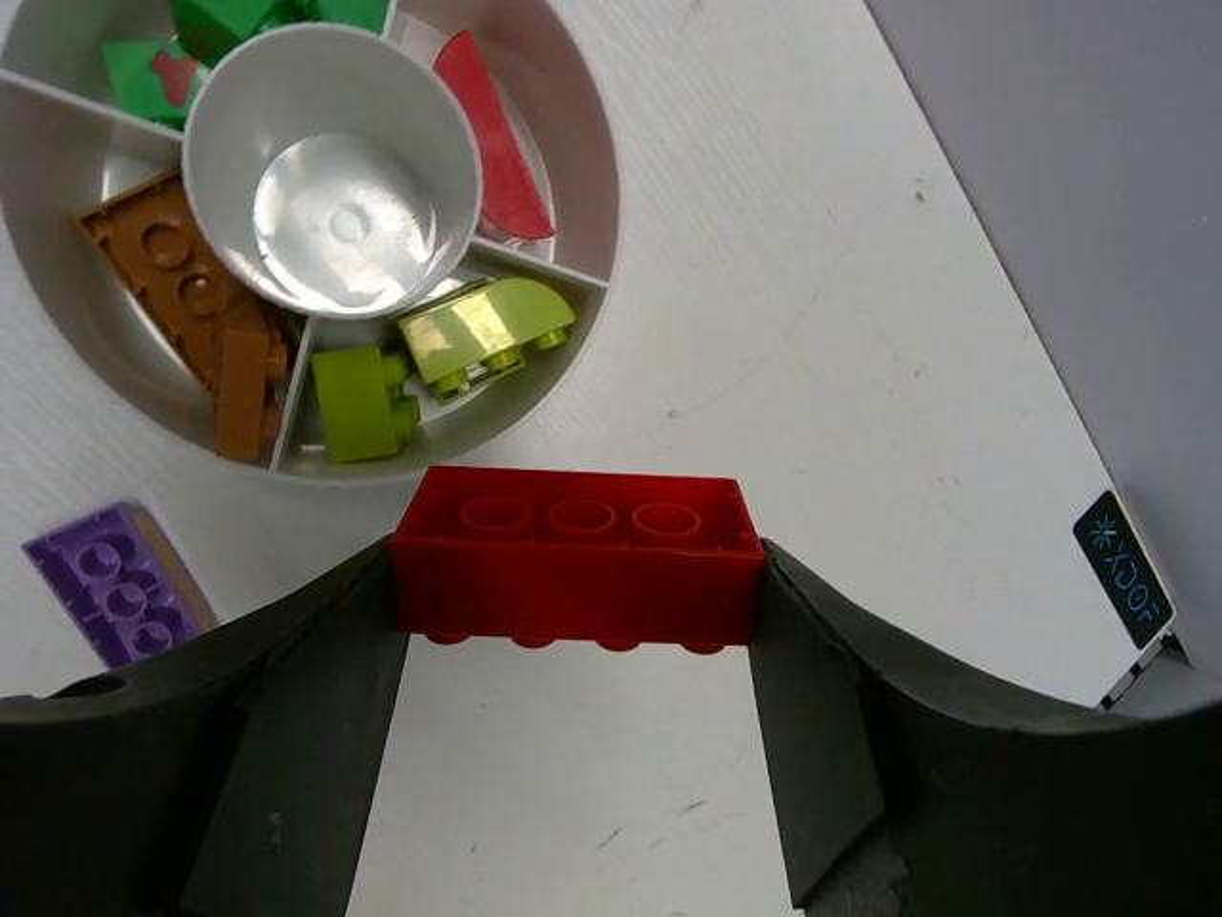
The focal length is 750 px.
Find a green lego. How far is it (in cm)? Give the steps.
Position in the image: (468, 339)
Edges: (417, 362), (559, 297)
Size in pixels = √((559 - 417)² + (362 - 297)²) = 156 px
Real size ≈ 4.5 cm
Depth = focal length × real size / size in pixels = 750 × 4.5 / 156 = 21.6 cm
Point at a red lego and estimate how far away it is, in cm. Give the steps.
Position in the image: (625, 562)
Edges: (391, 552), (761, 568)
Size in pixels = √((761 - 391)² + (568 - 552)²) = 370 px
Real size ≈ 6.4 cm
Depth = focal length × real size / size in pixels = 750 × 6.4 / 370 = 13.0 cm
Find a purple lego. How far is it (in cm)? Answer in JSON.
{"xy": [111, 568], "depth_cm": 24.9}
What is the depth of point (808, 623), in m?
0.10
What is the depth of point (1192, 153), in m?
0.26
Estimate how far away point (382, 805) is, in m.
0.32
